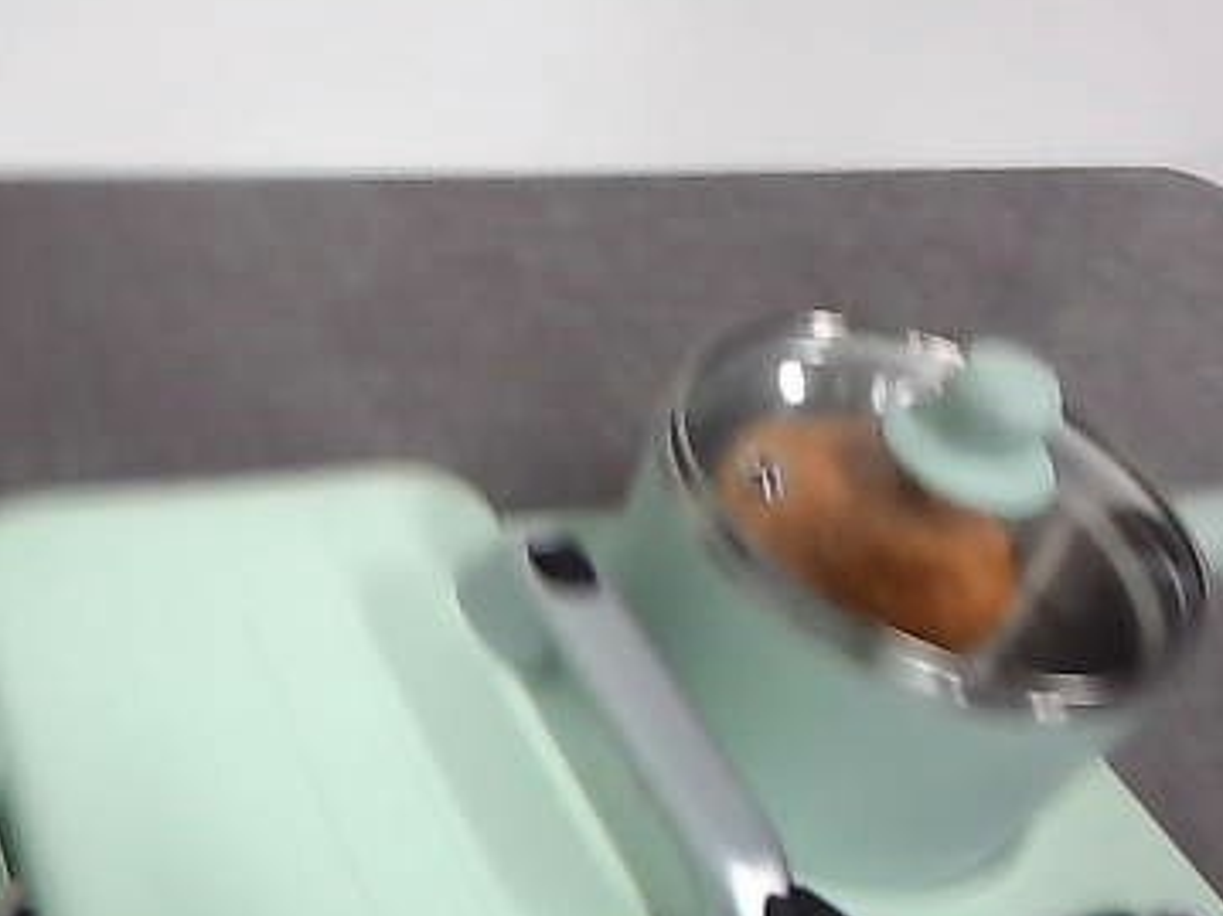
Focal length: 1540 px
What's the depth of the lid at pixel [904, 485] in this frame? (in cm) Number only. 42.3
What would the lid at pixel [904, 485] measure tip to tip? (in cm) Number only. 15.4
